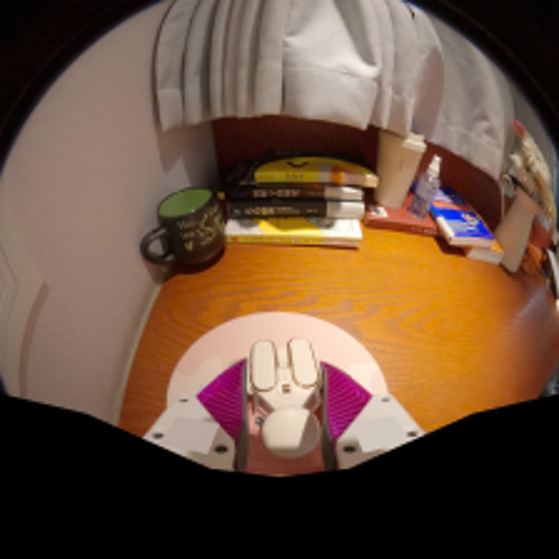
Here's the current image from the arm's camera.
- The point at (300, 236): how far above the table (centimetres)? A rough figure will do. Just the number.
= 2
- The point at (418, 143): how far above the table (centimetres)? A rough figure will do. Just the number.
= 17
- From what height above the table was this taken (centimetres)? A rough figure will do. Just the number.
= 22
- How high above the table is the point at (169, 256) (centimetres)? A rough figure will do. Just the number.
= 4
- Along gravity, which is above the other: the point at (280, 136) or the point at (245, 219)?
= point at (280, 136)
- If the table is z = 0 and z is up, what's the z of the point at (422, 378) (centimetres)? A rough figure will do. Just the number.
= 0
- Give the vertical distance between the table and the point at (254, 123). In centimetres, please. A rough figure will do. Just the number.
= 15
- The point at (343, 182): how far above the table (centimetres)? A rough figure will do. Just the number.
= 8
